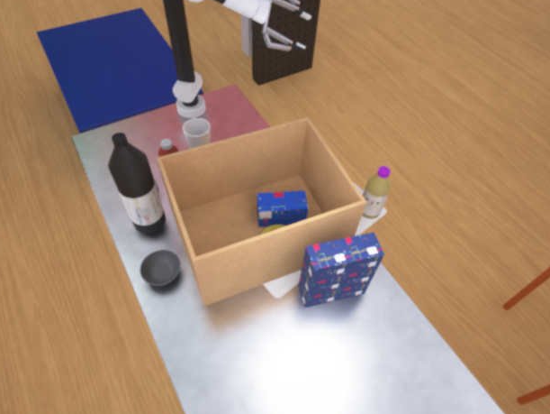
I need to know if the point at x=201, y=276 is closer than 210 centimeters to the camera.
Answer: yes
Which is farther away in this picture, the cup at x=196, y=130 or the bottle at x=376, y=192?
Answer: the cup
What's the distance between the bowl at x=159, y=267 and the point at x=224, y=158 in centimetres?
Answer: approximately 32.3 centimeters
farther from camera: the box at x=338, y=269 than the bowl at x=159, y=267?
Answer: no
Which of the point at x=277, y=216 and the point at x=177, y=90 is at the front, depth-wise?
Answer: the point at x=277, y=216
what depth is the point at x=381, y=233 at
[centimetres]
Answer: approximately 194.5 centimeters
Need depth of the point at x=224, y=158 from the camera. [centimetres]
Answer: approximately 104.3 centimeters
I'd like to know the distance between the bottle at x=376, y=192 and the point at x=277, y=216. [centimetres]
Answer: approximately 26.6 centimeters
